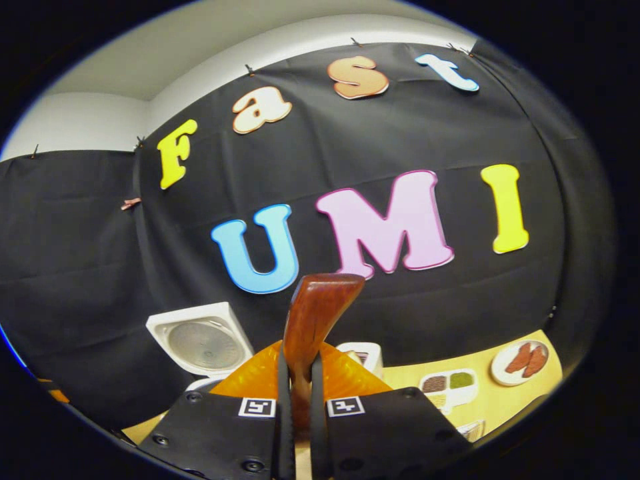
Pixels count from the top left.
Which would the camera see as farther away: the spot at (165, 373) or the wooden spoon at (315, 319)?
The spot at (165, 373).

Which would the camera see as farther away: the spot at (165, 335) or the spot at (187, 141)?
The spot at (187, 141).

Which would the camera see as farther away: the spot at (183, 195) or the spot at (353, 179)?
The spot at (183, 195).

